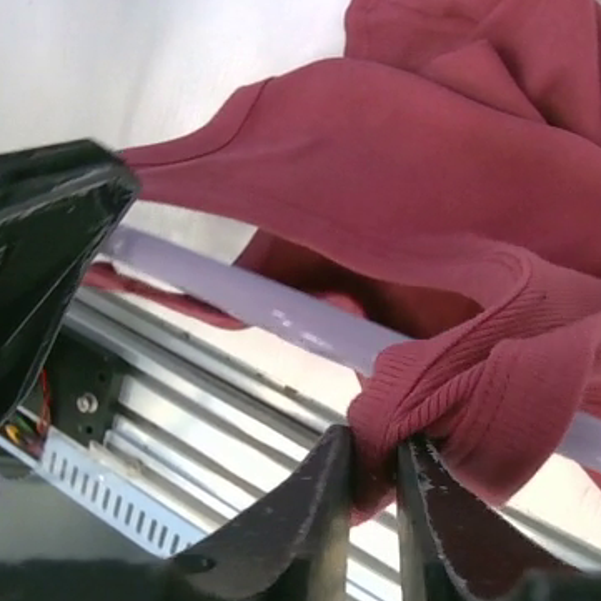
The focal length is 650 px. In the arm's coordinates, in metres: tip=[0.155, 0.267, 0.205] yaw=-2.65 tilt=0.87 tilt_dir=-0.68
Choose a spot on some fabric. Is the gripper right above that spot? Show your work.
Fabric: pixel (461, 180)
Spot straight below the gripper: (537, 356)
Gap right in the picture ≈ -0.029 m
Gap up in the picture ≈ 0.081 m
Picture right, in the arm's axes = (cos(yaw), sin(yaw)) = (cos(-2.65), sin(-2.65)) = (-0.882, -0.472)
Picture up, in the arm's axes = (-sin(yaw), cos(yaw)) = (0.472, -0.882)
Move = gap right × picture right + gap up × picture up = -0.029 × (-0.882, -0.472) + 0.081 × (0.472, -0.882) = (0.064, -0.058) m
New position = tip + move = (0.155, 0.267) + (0.064, -0.058) = (0.219, 0.209) m
Length of the move = √(0.064² + (-0.058)²) = 0.086 m
Lined up (within 0.02 m)? 0.086 ≥ 0.02, so no
